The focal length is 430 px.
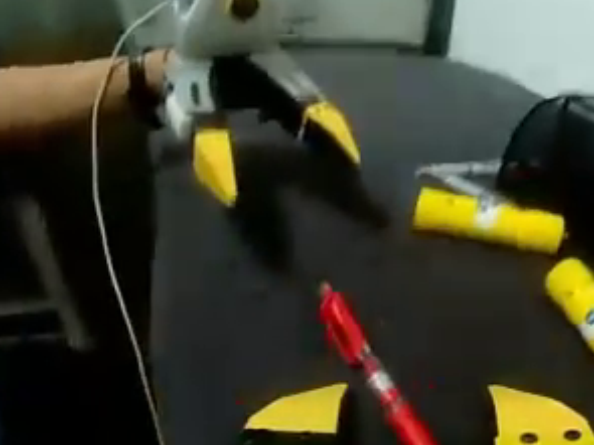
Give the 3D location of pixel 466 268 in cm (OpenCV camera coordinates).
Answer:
(11.3, 3.3, 27.2)

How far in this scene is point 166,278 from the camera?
0.27 m

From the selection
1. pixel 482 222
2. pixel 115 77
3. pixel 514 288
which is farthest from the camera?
pixel 115 77

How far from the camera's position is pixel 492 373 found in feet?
0.64

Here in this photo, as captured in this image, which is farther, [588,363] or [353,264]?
[353,264]

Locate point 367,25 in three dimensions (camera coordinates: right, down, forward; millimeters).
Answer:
(153, -484, 959)

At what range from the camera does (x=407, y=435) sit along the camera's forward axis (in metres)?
0.17

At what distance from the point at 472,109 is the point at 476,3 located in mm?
458

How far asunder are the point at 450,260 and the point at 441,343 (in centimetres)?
7.9

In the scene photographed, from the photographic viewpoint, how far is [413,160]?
41.8 centimetres

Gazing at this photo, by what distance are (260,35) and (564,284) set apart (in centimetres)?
27.5

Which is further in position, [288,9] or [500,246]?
[288,9]

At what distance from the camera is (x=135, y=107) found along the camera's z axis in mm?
358

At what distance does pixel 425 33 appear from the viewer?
99.5 cm

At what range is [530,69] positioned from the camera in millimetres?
727

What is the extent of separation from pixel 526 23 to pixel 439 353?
0.79 m

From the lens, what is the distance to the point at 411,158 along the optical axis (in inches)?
16.62

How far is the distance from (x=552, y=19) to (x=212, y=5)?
698 millimetres

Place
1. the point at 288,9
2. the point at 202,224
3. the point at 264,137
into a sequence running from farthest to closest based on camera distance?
the point at 288,9, the point at 264,137, the point at 202,224

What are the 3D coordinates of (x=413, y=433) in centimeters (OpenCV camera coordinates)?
(4.5, 9.3, 16.5)

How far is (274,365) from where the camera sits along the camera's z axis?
212 mm

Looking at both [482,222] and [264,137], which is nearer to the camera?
[482,222]

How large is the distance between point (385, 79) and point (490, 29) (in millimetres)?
347
